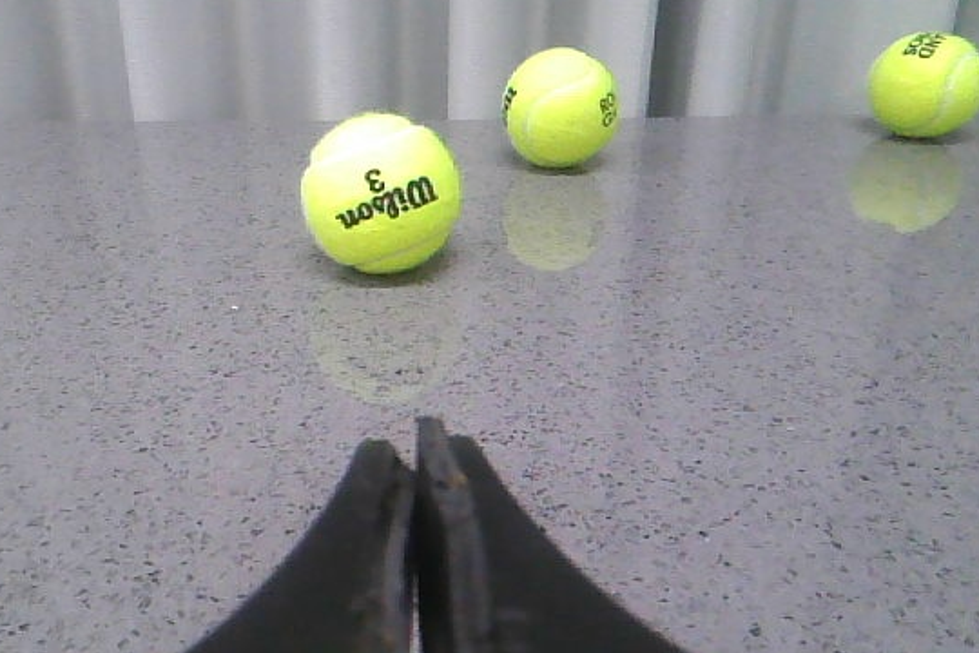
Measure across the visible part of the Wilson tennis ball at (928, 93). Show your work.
Real span ≈ 6.4 cm
Edges: (928, 33), (928, 136)
Span in the image = 136 − 33 = 103 px
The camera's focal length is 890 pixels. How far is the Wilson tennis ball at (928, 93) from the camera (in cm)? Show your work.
Depth = focal length × real span ÷ span in the image = 890 × 6.4 ÷ 103 = 55.3 cm
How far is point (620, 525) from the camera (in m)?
0.24
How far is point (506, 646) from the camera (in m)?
0.07
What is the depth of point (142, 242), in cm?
43.9
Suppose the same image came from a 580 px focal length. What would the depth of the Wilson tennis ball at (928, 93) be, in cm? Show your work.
Depth = focal length × real span ÷ span in the image = 580 × 6.4 ÷ 103 = 36.0 cm
